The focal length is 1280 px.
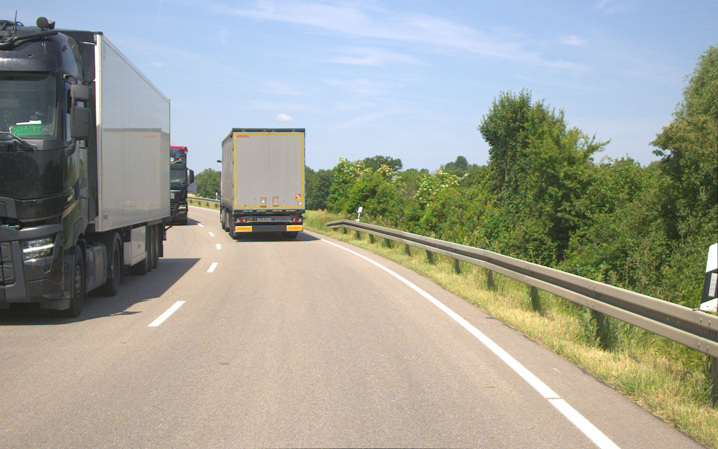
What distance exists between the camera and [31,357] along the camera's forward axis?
1258 centimetres

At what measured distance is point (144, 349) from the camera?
526 inches

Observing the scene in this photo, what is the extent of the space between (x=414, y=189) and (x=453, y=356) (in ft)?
189

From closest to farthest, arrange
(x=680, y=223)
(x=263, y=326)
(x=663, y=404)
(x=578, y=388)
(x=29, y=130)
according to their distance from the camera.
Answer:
(x=663, y=404)
(x=578, y=388)
(x=263, y=326)
(x=29, y=130)
(x=680, y=223)

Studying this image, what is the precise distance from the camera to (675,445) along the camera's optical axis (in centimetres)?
822

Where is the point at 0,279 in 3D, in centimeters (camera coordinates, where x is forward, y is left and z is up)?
(1679, 466, -78)

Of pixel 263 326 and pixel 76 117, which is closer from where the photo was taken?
pixel 263 326

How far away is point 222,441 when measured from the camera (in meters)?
8.24

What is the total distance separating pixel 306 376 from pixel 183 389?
3.98 ft

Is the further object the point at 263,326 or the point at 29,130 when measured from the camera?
the point at 29,130

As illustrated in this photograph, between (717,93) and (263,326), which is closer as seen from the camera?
(263,326)

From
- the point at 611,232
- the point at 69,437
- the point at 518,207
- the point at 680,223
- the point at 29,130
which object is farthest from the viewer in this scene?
the point at 518,207

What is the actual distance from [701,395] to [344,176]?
67.3m

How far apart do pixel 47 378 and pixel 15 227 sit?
5987 mm

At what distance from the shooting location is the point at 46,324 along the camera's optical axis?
16.0 metres

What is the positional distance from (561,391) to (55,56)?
940cm

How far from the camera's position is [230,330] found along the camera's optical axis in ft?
50.0

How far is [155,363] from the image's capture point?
12.1m

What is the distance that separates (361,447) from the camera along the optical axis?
8084mm

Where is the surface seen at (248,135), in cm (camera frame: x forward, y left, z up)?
(4363, 368, 285)

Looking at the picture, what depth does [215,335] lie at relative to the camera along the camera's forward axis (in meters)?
14.7

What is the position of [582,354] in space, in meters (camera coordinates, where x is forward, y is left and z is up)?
(12.38, -2.18, -1.29)

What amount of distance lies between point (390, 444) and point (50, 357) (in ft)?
18.0
